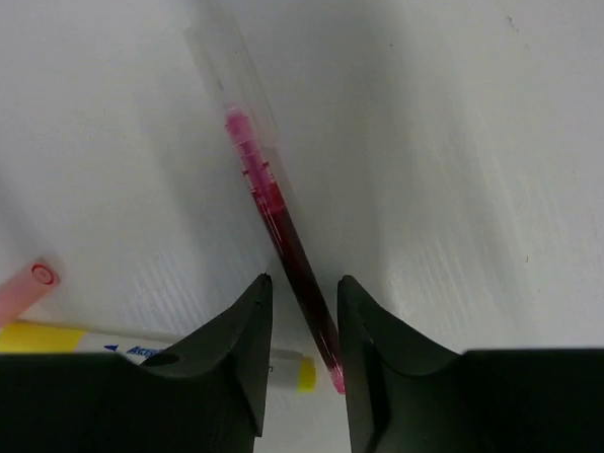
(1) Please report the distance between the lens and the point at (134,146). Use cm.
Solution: Approximately 14.3 cm
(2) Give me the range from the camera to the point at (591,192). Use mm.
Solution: Approximately 142 mm
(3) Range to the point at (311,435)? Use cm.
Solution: Approximately 16.5 cm
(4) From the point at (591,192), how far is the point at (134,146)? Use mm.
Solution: Approximately 166 mm
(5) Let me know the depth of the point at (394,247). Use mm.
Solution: Approximately 148 mm
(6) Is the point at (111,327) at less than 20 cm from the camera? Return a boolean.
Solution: True
